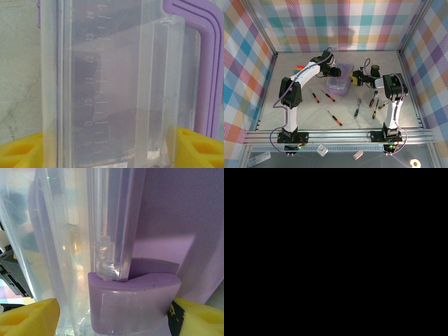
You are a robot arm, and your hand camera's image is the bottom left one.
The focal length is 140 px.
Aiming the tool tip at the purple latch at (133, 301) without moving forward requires 11 mm to the right and 18 mm up.
